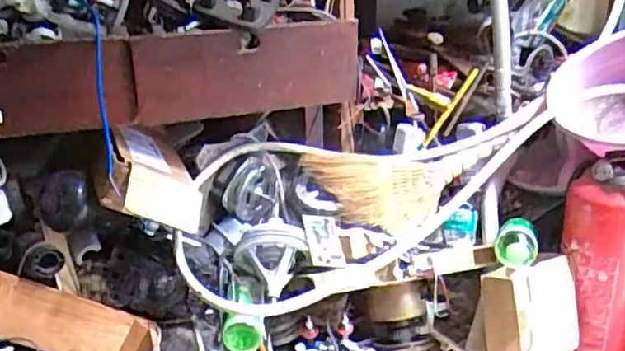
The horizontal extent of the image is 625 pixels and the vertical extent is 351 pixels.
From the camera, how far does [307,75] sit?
3.499 feet

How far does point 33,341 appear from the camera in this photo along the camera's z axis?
1037mm

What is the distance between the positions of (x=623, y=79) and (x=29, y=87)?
111.6 centimetres

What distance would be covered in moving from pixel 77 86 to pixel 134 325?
432 mm

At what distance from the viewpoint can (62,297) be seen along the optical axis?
105.0 centimetres

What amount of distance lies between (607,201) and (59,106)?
0.924m

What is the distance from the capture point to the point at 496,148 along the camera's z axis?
48.98 inches

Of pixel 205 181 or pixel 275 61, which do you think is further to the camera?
pixel 205 181

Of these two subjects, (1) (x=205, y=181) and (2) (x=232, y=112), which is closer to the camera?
(2) (x=232, y=112)

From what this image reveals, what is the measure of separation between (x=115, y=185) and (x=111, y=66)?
189 mm

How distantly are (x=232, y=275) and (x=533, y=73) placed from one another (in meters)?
0.778

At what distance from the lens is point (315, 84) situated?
1095 mm

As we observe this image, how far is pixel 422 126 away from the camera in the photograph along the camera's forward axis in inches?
52.42

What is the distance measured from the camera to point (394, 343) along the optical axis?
3.860ft

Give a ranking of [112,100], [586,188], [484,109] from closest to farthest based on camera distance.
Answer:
[112,100]
[586,188]
[484,109]

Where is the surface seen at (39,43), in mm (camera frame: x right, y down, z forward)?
(-432, -209, 967)

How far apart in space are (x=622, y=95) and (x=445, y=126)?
0.348m

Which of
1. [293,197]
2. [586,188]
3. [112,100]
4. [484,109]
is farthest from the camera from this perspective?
[484,109]

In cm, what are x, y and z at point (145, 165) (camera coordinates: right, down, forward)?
(-28.4, -1.7, 105.4)

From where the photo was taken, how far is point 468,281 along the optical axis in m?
1.233

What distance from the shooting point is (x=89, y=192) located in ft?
3.488

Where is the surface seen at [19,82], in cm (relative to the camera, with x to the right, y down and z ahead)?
(-45.0, -14.2, 93.5)
